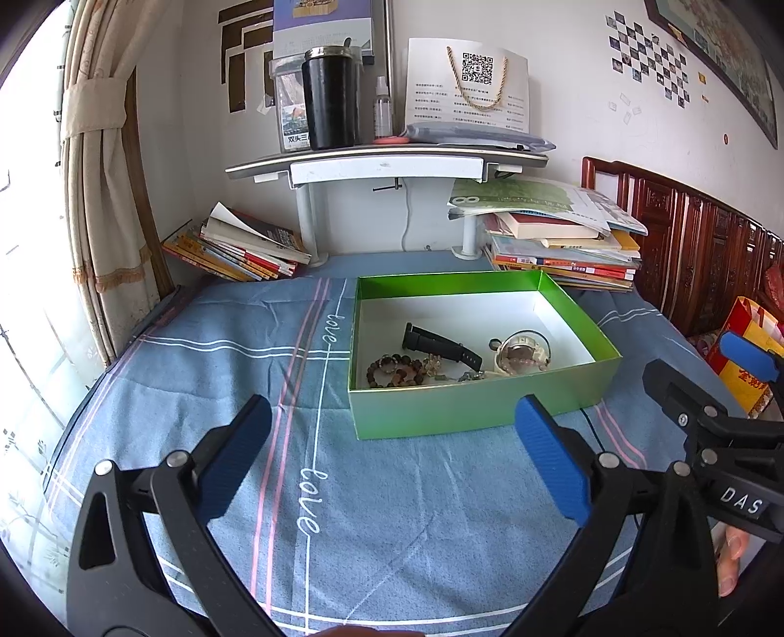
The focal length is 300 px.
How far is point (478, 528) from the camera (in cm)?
19.2
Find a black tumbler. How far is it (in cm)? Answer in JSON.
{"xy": [330, 76], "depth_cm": 31.2}
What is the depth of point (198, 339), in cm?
41.7
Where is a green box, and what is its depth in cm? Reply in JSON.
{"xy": [502, 302], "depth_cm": 43.6}
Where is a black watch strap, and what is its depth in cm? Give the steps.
Pixel: (417, 339)
Edge pixels: (404, 334), (482, 359)
Span in the image = √((482 − 404)² + (359 − 334)²) = 82 px
Physical span ≈ 9.9 cm
Depth = focal length × physical span ÷ span in the image = 300 × 9.9 ÷ 82 = 36.2 cm
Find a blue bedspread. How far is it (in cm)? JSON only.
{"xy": [434, 534], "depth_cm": 19.2}
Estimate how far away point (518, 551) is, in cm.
16.8
